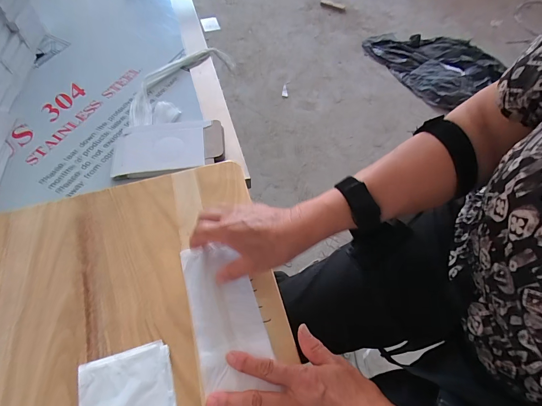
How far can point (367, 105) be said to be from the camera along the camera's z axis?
4.092 feet

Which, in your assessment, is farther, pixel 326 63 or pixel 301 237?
pixel 326 63

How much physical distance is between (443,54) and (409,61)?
0.17m

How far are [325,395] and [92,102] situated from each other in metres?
0.62

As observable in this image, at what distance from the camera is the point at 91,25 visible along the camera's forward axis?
2.730 feet

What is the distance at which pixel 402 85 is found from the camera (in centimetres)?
130.0

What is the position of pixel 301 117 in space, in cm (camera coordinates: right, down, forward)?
(12.4, -34.3, 121.6)

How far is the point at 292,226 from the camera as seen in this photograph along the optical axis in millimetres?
304

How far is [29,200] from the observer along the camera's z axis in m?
0.48

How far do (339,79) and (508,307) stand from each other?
1.24 m

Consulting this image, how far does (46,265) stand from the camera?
0.37 meters

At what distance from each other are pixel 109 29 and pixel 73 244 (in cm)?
73.5

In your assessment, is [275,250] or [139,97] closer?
[275,250]

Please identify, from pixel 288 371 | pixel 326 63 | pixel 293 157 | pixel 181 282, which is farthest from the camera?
pixel 326 63

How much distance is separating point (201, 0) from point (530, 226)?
2013 millimetres

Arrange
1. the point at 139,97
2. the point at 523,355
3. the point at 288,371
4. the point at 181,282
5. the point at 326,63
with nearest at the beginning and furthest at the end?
the point at 523,355
the point at 288,371
the point at 181,282
the point at 139,97
the point at 326,63

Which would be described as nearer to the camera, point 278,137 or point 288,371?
point 288,371

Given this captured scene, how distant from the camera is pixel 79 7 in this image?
0.80 metres

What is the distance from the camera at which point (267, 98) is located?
1.33m

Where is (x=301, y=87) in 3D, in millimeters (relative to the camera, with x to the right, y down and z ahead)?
(132, -501, 1313)

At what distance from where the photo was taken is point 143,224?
0.40 m

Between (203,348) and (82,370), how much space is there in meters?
0.12

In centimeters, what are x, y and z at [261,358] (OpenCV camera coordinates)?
(-1.0, 16.3, 31.8)
